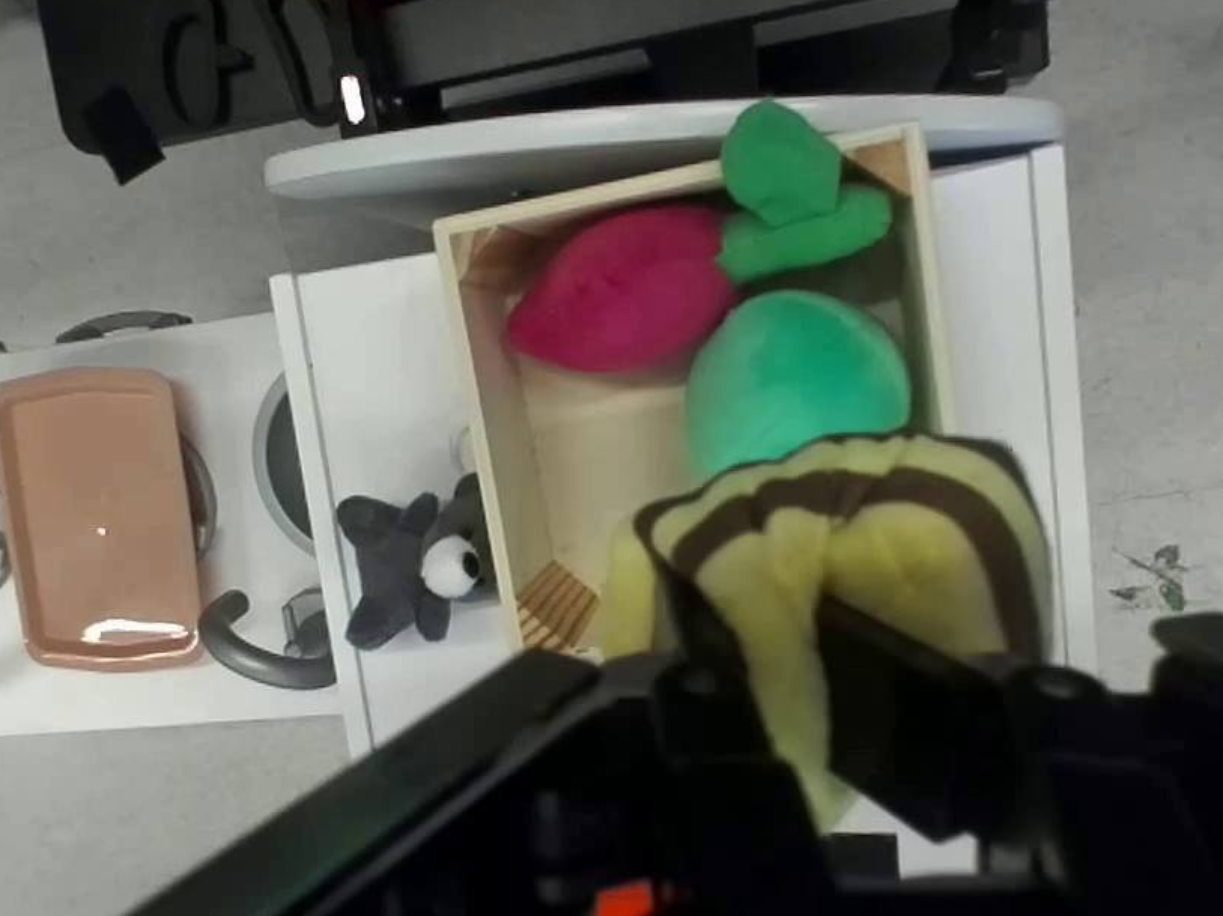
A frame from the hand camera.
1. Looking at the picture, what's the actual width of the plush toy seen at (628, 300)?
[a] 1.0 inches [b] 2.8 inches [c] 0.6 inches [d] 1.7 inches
d
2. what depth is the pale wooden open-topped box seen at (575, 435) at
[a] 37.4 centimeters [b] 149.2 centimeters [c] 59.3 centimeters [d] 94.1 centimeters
a
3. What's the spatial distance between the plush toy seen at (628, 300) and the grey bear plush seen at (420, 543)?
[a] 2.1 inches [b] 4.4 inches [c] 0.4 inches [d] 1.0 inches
b
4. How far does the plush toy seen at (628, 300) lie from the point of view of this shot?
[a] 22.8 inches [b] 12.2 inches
b
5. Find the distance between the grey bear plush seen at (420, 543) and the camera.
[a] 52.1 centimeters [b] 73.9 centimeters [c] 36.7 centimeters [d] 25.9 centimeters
c
